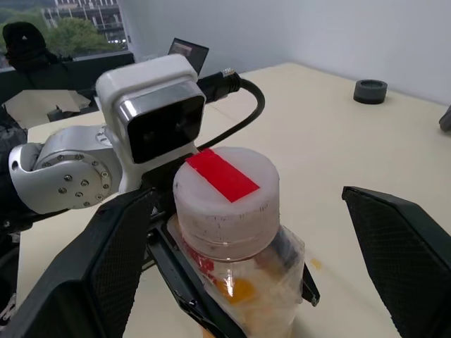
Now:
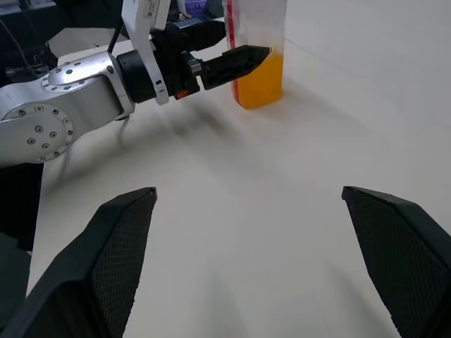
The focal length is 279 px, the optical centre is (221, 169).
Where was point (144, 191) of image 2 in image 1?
on the gripper
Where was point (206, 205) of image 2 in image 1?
hidden
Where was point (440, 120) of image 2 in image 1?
[319, 165]
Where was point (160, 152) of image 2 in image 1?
hidden
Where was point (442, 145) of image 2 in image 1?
[318, 181]
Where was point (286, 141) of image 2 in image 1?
hidden
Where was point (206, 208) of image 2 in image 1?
hidden
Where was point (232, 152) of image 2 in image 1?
hidden
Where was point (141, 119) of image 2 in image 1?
hidden
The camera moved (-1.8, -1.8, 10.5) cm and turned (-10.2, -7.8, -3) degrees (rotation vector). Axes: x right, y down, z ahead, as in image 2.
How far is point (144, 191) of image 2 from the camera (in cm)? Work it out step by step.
In image 1: it moves with the camera, so can't triangulate
Depth by eye ~ 9.6 cm
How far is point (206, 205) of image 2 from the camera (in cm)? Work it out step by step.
In image 1: hidden, so can't triangulate
Depth by eye ~ 23.0 cm
